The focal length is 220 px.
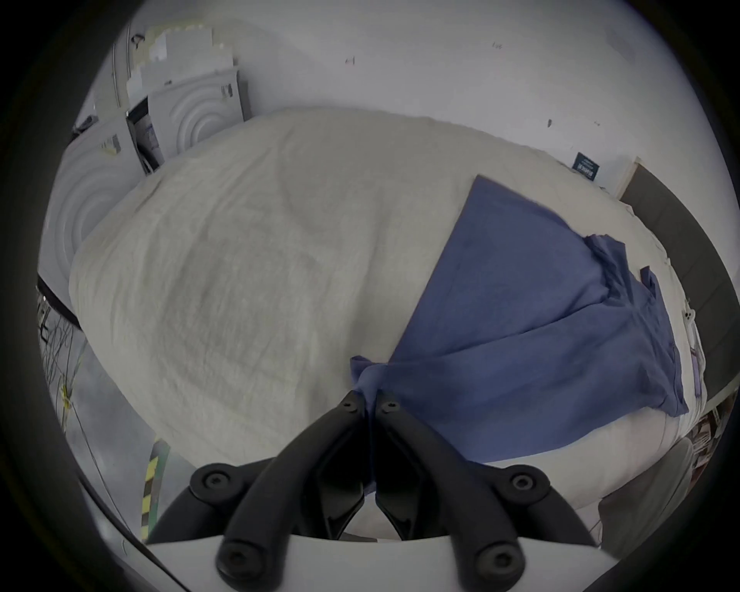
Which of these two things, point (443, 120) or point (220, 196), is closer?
point (220, 196)

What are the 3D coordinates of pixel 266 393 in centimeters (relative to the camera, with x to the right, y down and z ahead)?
(-7.0, 6.5, 12.8)

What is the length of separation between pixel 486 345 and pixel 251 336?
17.8 cm

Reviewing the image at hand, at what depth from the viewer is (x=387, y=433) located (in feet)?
0.243

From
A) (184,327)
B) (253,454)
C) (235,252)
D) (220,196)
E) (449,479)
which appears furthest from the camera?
(220,196)

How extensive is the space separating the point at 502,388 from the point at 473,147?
57.5 centimetres

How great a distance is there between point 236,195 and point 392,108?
962mm

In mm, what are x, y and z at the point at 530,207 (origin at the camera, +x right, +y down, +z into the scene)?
(257, -143, 271)

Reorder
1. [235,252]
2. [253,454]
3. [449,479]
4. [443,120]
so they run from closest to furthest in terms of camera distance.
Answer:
[449,479] → [253,454] → [235,252] → [443,120]

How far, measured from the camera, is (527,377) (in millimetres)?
136

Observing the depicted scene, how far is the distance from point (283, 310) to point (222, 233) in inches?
5.73

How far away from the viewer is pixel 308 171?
11.56 inches

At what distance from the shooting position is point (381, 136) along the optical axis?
41.3cm

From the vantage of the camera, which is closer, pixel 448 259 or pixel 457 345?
pixel 457 345

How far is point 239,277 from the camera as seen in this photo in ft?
0.588

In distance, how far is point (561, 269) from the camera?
20.1cm

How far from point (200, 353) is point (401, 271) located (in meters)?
0.184

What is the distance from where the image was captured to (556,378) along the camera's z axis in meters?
0.132

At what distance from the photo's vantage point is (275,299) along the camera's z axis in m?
0.168

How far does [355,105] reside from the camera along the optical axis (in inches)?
31.56

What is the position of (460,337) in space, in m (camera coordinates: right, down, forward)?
(0.067, 0.030, 0.152)

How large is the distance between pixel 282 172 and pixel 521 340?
1.252 ft

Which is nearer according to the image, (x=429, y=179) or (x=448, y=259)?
(x=448, y=259)
